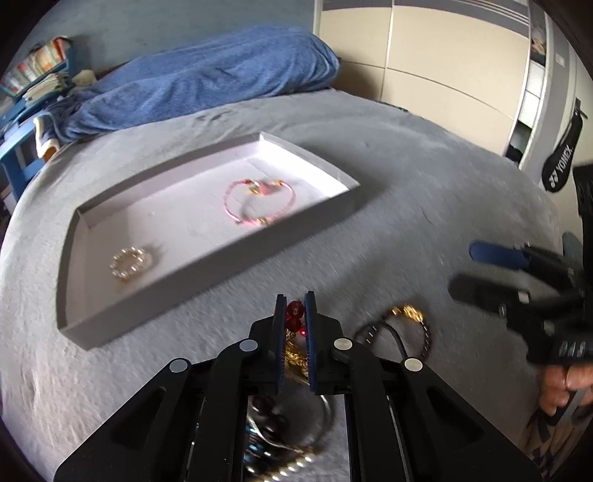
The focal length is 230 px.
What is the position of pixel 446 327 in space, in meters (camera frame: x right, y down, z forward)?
(0.116, 0.064, 0.141)

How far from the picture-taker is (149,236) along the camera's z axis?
201 millimetres

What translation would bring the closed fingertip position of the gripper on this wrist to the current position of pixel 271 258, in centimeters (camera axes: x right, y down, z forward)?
(-2.0, -2.4, 5.7)

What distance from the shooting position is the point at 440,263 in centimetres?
18.9

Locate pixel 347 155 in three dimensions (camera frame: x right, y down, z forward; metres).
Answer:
(0.082, -0.147, 0.347)

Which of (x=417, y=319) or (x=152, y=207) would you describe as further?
(x=152, y=207)

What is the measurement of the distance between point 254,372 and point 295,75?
1005mm

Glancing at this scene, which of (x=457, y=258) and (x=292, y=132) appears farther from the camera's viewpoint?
(x=292, y=132)

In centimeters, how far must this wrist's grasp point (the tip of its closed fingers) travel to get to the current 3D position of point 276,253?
6.8

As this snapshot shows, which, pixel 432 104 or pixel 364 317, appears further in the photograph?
pixel 432 104

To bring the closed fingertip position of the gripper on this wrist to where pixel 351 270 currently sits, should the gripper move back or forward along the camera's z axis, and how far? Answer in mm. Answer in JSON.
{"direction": "forward", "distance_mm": 52}

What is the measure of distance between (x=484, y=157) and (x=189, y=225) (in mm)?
679

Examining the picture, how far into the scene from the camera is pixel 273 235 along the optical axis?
0.565 ft

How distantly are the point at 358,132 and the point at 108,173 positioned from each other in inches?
21.17

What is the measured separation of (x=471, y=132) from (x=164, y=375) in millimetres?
1398

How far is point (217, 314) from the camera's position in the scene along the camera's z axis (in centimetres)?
15.0

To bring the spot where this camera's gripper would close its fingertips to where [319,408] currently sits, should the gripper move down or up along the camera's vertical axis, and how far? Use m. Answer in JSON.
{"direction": "down", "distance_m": 0.061}

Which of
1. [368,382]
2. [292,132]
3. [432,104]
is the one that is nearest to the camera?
[368,382]

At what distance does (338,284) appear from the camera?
0.173 metres

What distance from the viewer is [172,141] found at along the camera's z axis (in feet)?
1.329

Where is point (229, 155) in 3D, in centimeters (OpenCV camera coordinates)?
(-9.6, -12.8, 29.7)

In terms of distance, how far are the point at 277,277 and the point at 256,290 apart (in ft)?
0.066

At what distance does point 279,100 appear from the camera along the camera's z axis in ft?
2.245

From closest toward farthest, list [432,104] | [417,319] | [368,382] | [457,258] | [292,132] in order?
[368,382], [417,319], [457,258], [292,132], [432,104]

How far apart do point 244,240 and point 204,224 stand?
8.4cm

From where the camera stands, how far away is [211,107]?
72.3 centimetres

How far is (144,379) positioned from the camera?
0.109 metres
